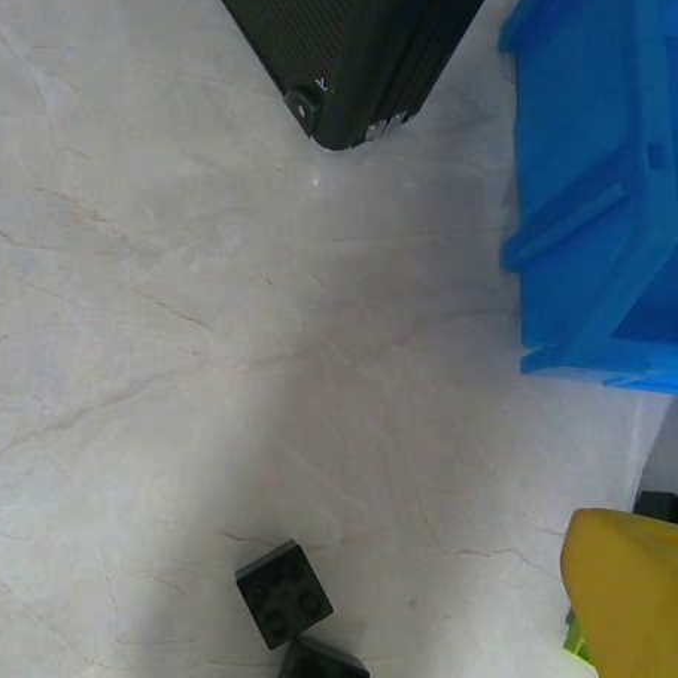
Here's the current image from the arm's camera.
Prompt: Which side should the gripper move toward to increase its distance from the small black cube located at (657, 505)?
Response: left

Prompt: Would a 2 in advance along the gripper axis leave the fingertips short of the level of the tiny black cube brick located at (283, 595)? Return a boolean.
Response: true

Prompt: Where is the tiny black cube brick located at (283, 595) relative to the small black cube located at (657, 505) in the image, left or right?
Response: left

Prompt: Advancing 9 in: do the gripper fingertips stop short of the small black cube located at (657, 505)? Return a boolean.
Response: false

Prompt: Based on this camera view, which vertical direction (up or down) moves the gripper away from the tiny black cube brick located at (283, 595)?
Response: up

